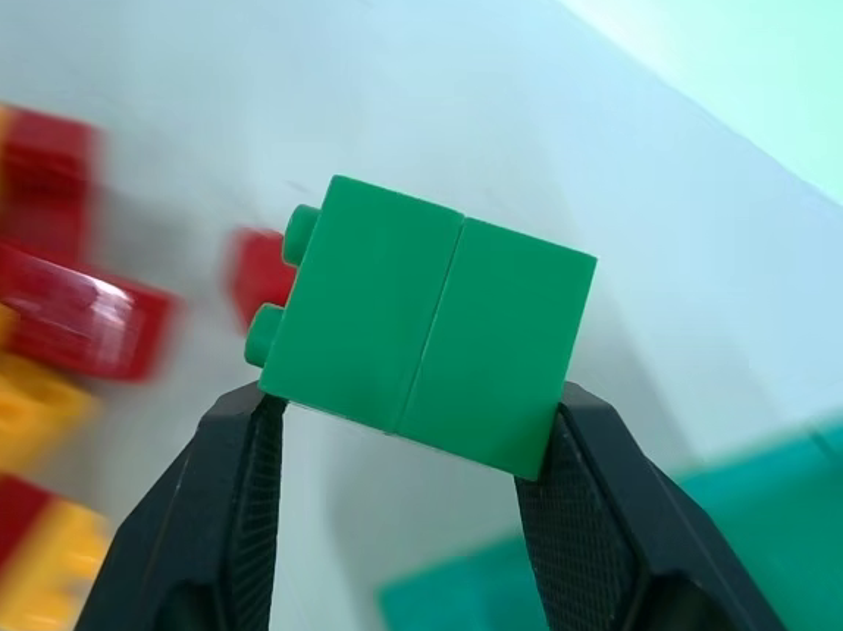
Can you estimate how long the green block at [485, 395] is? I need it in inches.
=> 1.3 inches.
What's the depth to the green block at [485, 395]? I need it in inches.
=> 3.1 inches.
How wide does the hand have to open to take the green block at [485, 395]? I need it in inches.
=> 0.8 inches.
